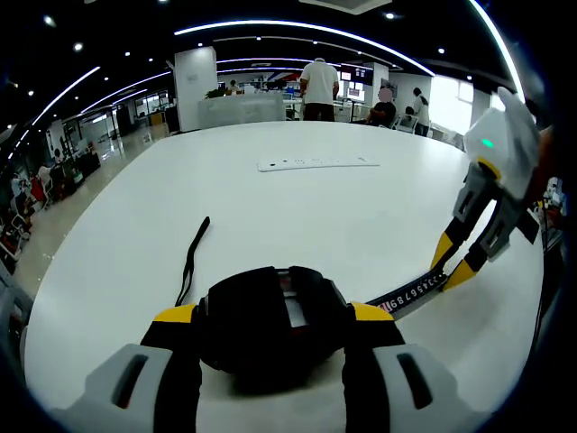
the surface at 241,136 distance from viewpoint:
62 cm.
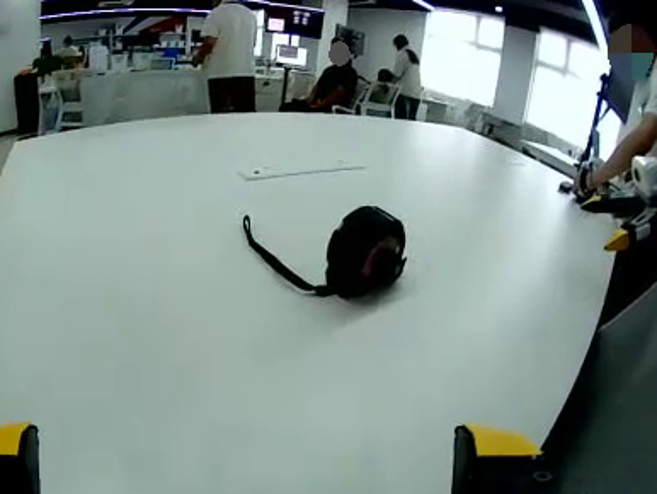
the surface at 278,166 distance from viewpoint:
70 cm.
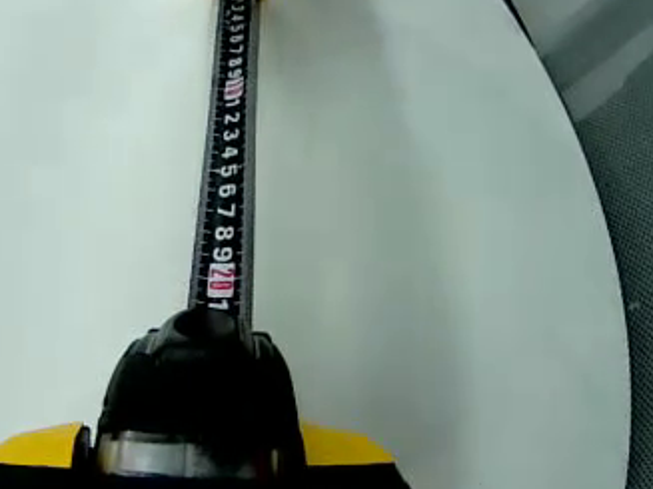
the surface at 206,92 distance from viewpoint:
21 cm.
